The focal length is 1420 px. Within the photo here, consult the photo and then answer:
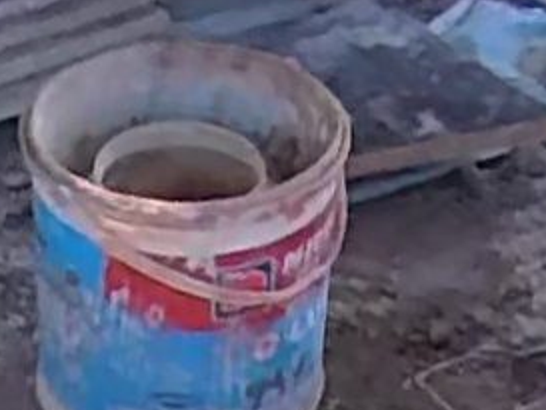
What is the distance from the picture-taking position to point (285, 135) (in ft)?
2.79

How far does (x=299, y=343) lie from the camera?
2.673 feet

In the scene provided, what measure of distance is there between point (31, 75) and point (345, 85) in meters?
0.24

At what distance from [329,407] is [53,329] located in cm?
18.3

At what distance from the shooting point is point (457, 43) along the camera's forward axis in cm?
119.4

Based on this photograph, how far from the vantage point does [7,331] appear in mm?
913

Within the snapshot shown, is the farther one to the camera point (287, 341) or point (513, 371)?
point (513, 371)

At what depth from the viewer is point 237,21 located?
4.259ft

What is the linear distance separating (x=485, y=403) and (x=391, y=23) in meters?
0.46

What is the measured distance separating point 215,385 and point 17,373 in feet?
0.53

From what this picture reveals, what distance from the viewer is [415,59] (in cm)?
114.8

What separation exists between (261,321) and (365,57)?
0.42m

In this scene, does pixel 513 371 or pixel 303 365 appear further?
pixel 513 371

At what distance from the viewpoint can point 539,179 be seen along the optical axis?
111.3 centimetres

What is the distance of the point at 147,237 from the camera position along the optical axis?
0.72 metres

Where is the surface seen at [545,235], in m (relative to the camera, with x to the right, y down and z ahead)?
(0.196, 0.022, 1.066)

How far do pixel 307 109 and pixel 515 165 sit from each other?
32.5 centimetres

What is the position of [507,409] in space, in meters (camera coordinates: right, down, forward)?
(0.140, 0.124, 0.884)

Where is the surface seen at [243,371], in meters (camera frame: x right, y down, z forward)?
(-0.017, 0.091, 0.783)

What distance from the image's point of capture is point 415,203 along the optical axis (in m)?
1.07
